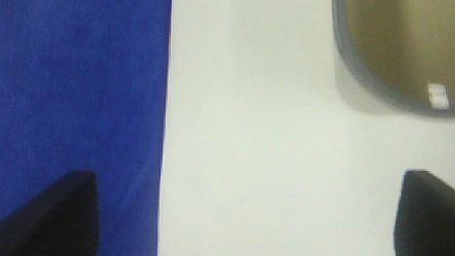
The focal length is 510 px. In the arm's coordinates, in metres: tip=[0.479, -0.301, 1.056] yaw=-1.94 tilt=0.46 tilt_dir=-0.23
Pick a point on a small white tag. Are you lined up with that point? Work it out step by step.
Small white tag: pixel (438, 96)
Going straight down, the gripper lands at: (261, 145)
Offset right in the picture: about 0.149 m
Offset up in the picture: about 0.043 m
Picture right, in the arm's axes = (cos(yaw), sin(yaw)) = (cos(-1.94), sin(-1.94)) = (-0.361, -0.933)
Picture up, in the arm's axes = (-sin(yaw), cos(yaw)) = (0.933, -0.361)
Move = offset right * picture right + offset up * picture up = 0.149 * (-0.361, -0.933) + 0.043 * (0.933, -0.361) = (-0.014, -0.155) m
Target = tip + move = (0.479, -0.301) + (-0.014, -0.155) = (0.465, -0.456) m
Distance to move = sqrt((-0.014)^2 + (-0.155)^2) = 0.156 m
Lined up (within 0.02 m)? 0.156 >= 0.02, so no
